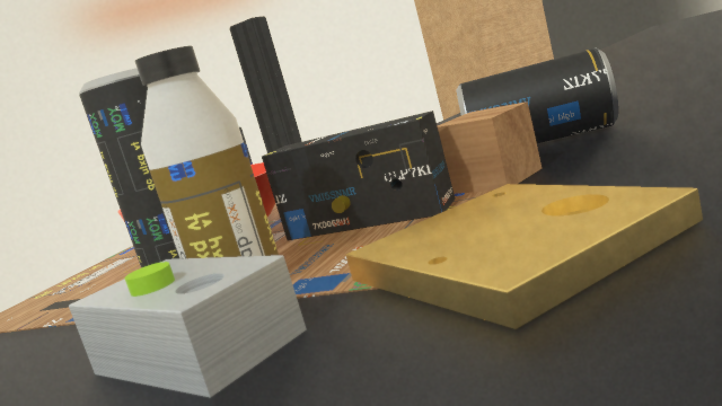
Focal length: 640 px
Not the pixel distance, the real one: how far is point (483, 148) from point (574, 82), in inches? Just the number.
5.3
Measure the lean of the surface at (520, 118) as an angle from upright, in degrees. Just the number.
0
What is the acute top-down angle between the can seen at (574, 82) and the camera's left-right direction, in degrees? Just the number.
10
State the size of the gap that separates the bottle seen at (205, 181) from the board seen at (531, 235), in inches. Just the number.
1.7
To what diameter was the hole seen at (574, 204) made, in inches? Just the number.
1.2
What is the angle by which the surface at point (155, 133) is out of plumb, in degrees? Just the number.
25
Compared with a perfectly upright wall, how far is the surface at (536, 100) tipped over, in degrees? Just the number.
11
